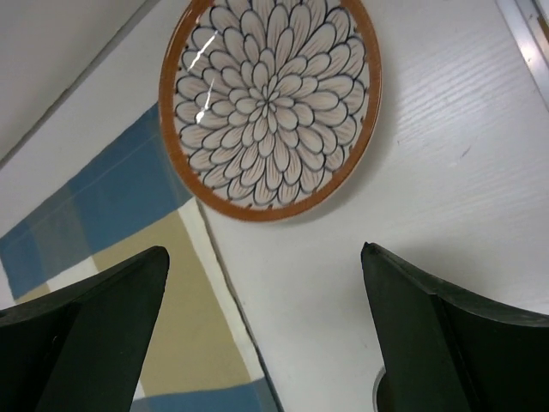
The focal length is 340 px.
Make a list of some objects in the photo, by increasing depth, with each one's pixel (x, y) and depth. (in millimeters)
floral patterned plate: [267, 106]; 297 mm
checkered cloth: [129, 199]; 398 mm

